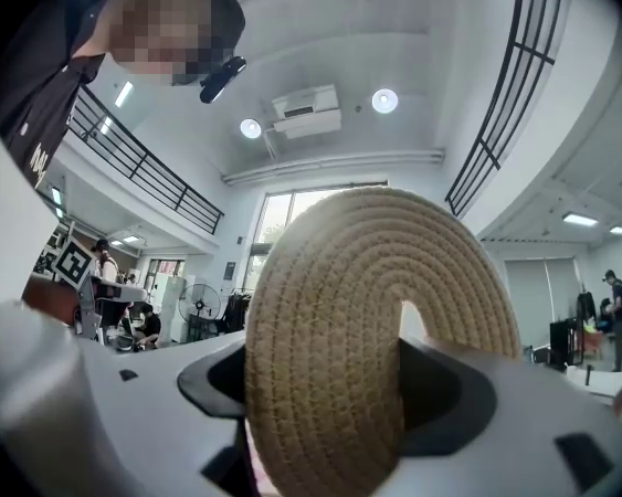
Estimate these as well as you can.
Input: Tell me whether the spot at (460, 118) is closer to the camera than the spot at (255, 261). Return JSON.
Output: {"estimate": true}
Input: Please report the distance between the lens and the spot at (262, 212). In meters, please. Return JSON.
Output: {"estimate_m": 4.68}
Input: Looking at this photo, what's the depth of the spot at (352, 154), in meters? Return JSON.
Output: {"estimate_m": 3.59}
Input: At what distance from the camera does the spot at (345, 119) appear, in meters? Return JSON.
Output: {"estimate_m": 3.61}
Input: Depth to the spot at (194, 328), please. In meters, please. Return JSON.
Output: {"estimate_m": 3.24}
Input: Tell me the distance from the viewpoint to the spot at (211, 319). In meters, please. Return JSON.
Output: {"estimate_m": 3.19}
